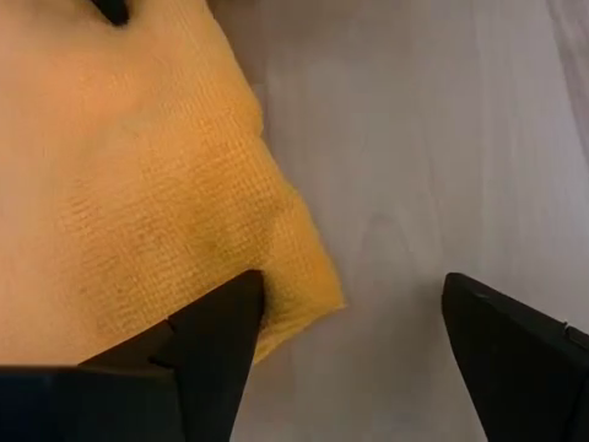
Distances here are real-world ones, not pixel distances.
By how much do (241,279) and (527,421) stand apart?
66 mm

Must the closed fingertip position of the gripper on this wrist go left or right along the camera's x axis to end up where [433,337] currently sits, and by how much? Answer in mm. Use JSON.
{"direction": "right", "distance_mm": 20}

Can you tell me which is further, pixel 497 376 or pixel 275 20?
pixel 275 20

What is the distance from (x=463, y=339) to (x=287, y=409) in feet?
0.156

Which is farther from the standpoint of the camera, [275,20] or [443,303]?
[275,20]

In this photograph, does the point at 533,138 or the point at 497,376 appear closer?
the point at 497,376

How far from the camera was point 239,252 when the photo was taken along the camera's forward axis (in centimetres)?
10.7

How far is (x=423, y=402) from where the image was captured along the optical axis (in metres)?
0.099

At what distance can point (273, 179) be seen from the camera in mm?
106

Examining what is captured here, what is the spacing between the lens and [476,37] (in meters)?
0.116

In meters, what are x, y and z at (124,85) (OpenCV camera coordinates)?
(-0.050, -0.040, 0.120)

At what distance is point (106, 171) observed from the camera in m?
0.115

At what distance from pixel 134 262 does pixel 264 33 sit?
78 millimetres

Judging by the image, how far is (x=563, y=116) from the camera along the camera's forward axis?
0.110m

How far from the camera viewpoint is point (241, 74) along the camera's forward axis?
11.2 cm

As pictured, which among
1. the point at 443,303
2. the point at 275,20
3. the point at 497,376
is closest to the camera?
the point at 497,376

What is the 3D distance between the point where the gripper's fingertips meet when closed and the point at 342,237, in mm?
16

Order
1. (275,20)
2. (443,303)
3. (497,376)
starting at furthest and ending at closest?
(275,20)
(443,303)
(497,376)

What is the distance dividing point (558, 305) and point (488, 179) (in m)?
0.038

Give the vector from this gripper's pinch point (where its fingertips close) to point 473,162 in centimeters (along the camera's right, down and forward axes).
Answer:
(3.4, -3.7, 0.1)

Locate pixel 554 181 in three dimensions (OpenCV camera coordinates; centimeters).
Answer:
(7.3, -1.1, 10.7)

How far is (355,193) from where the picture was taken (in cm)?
11.0

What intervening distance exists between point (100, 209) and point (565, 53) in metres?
0.142

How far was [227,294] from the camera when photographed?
0.090 metres

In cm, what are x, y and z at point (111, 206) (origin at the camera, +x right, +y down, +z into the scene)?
(-5.1, -0.4, 11.3)

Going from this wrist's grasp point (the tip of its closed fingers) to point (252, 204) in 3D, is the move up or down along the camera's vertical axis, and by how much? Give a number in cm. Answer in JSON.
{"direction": "up", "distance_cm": 2.5}
